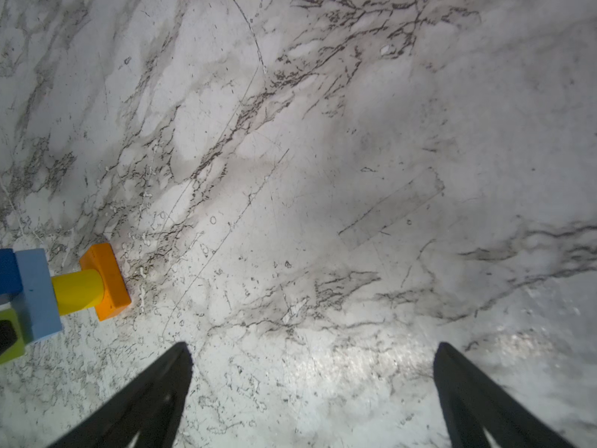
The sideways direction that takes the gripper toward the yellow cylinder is left.
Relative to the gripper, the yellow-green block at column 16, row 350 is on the left.
